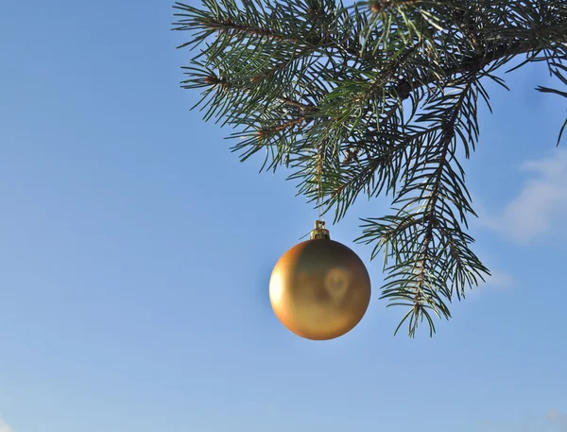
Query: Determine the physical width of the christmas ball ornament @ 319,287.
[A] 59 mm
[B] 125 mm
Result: [A] 59 mm
